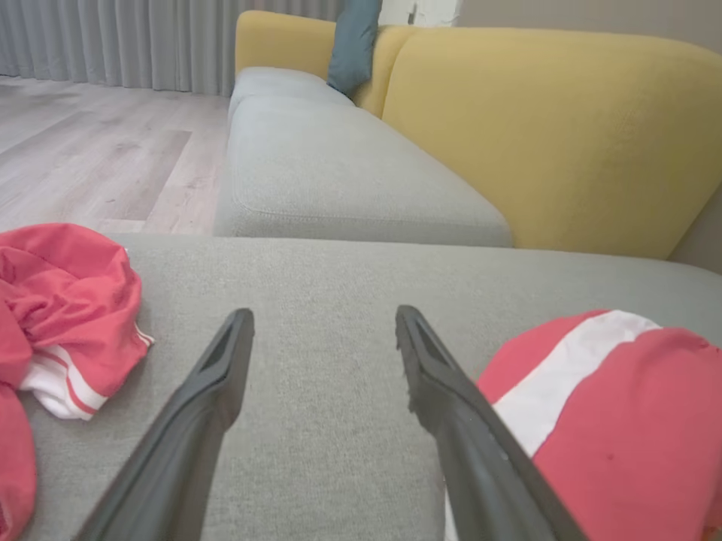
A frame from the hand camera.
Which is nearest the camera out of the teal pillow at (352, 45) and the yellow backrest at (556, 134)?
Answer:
the yellow backrest
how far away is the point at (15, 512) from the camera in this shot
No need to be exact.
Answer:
14cm
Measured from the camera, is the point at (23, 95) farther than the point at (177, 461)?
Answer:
yes
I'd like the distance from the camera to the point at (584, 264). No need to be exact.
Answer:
53cm
